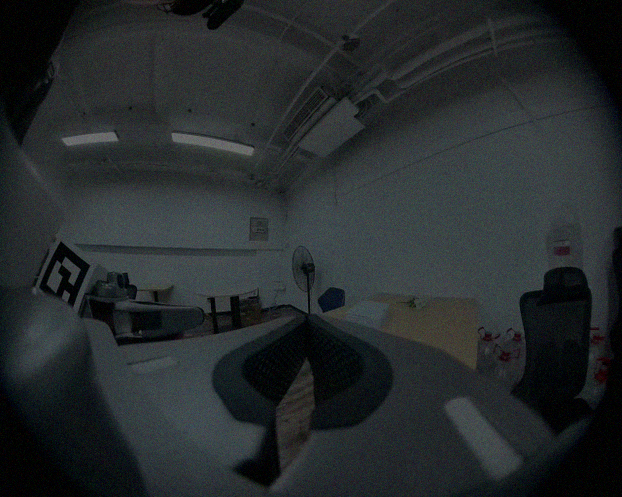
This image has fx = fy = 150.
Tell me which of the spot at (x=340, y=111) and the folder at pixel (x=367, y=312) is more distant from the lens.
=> The spot at (x=340, y=111)
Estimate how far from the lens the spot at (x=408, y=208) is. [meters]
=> 1.34 metres
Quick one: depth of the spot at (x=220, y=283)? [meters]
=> 2.74 metres
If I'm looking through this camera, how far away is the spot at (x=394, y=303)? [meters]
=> 1.12 metres
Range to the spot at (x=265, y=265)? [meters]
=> 3.29 metres
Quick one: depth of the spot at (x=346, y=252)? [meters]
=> 2.05 metres
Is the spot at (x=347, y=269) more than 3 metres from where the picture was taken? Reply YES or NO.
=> NO
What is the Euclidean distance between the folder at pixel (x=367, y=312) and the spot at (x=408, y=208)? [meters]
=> 1.15 metres
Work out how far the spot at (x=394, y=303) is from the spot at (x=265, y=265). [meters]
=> 2.79 metres
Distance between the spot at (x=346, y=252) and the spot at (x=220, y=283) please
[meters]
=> 2.56 metres
